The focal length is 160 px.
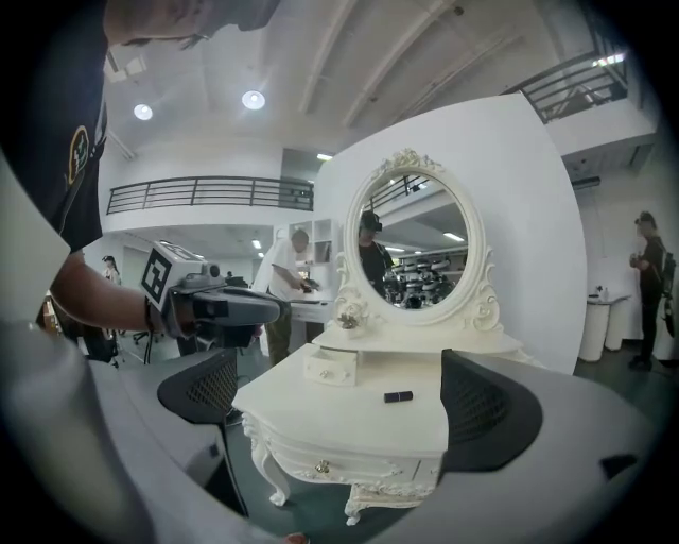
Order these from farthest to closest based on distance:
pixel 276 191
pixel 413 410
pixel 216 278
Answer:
pixel 276 191, pixel 413 410, pixel 216 278

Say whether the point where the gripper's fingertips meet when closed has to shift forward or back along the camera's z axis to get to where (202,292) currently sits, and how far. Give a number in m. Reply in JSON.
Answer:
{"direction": "forward", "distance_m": 0.062}

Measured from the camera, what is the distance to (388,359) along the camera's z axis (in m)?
0.575

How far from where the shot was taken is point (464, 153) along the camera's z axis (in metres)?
0.659

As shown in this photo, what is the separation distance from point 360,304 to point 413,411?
419 millimetres

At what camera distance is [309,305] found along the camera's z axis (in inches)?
74.84

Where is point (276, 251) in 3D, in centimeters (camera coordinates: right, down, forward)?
(-62.3, -21.1, 156.7)

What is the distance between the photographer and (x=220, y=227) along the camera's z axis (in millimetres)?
3124

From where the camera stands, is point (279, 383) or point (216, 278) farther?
point (279, 383)

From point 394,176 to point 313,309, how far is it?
159.5 centimetres

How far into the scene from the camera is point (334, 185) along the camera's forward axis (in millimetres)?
2664

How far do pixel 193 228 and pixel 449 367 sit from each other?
4.536 m

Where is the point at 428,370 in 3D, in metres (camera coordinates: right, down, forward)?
(0.314, 0.342, 0.465)

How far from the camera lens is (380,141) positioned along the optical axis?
148.0 centimetres

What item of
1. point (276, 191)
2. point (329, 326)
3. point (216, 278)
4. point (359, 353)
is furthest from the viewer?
point (276, 191)

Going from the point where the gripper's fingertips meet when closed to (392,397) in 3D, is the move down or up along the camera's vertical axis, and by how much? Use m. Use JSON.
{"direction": "down", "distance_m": 0.277}

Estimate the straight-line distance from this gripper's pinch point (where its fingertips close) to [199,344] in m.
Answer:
0.184

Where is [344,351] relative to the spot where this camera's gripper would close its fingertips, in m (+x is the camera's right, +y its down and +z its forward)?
(0.031, 0.233, 0.441)

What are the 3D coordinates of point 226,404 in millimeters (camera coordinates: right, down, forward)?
(-72, 86, 74)

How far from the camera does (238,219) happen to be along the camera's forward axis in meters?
3.167

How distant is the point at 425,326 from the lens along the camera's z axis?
0.553m

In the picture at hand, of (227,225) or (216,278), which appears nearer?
(216,278)

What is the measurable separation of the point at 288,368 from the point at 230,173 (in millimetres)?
4388

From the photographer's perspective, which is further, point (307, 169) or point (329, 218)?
point (307, 169)

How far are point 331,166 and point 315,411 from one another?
347.1 centimetres

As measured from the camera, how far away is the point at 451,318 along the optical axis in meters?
0.519

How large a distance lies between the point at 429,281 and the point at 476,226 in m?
3.009
